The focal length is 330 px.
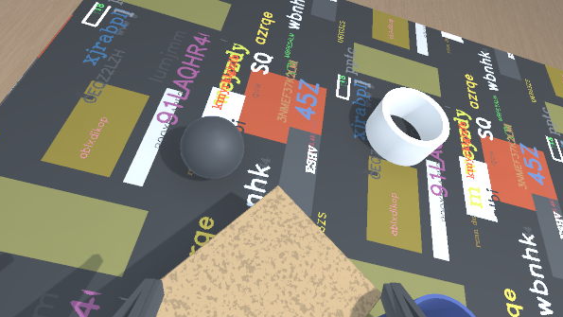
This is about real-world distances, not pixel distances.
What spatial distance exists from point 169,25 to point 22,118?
0.224m

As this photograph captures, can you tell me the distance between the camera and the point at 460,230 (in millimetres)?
415

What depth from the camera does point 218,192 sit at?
36.7 cm

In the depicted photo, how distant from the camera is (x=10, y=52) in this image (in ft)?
4.882

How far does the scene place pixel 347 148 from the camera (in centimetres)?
44.0

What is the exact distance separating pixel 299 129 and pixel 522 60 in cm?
50.5

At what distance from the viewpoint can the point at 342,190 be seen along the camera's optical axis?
40.5 cm

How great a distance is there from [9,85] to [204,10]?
1367mm

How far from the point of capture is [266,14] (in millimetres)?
537

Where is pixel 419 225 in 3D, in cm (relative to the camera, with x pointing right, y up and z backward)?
(16.8, -8.2, -40.5)

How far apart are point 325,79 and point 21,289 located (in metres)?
0.423

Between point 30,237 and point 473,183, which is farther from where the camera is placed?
point 473,183

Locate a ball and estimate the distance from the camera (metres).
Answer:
(212, 147), 0.323 metres

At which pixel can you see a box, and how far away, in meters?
(266,279), 0.266 meters

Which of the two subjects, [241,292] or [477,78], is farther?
[477,78]

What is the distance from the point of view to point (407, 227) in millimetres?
400

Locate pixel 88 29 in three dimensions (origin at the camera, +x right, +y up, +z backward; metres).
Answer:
(-0.253, 0.169, -0.440)

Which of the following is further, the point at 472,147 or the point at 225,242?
the point at 472,147

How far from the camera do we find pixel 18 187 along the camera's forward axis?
32.3 centimetres
